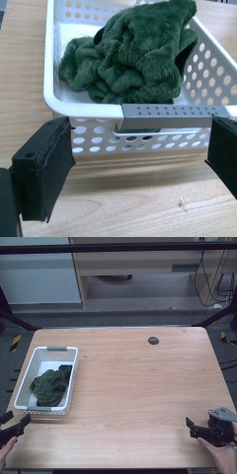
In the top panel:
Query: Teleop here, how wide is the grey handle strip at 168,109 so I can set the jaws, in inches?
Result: 0.6
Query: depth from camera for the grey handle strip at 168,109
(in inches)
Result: 5.6
